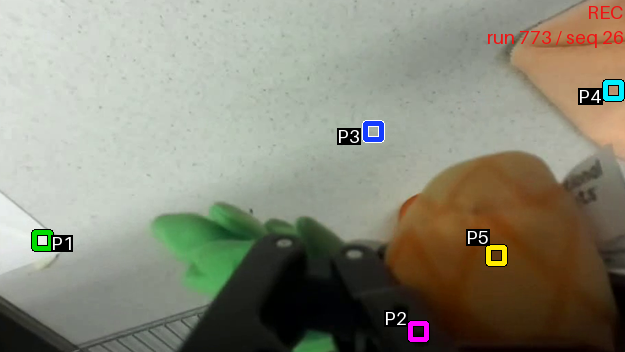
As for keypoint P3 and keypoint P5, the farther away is keypoint P3.
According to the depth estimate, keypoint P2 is 9.0 cm from the camera.
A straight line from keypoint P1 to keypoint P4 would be 49.2 cm long.
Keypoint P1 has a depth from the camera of 47.6 cm.
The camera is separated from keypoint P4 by 34.1 cm.
